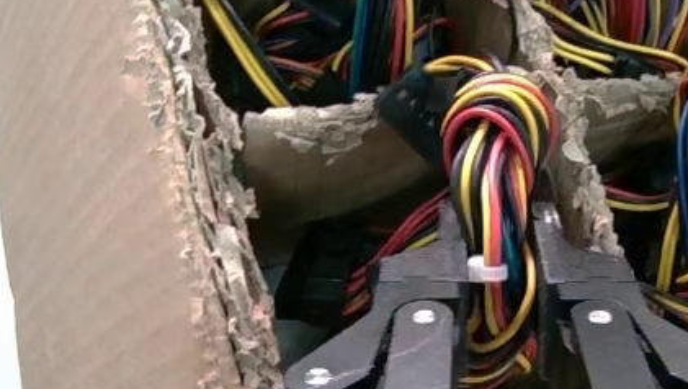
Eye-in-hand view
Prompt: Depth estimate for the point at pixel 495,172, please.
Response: 13.9 centimetres

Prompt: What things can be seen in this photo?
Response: Bundles of colourful wires, a torn cardboard box with dividers, black connectors and a dark two-fingered gripper.

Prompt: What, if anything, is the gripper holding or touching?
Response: It has a tied bundle of multicoloured wires between its fingers.

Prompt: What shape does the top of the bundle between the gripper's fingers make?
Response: A rounded loop

